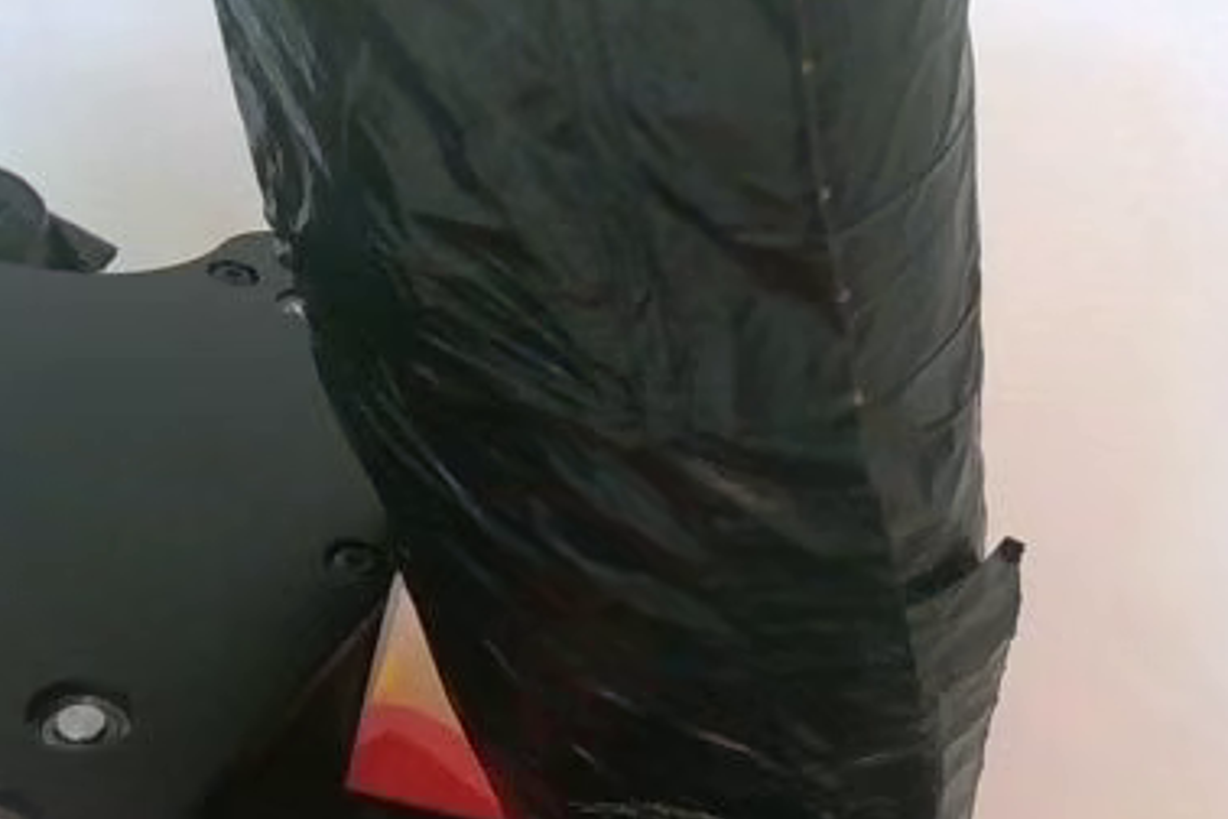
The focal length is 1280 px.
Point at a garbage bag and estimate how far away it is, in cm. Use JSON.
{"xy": [635, 359], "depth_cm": 7.6}
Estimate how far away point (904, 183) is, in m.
0.071
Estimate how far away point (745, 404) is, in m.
0.077
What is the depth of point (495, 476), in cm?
8.6
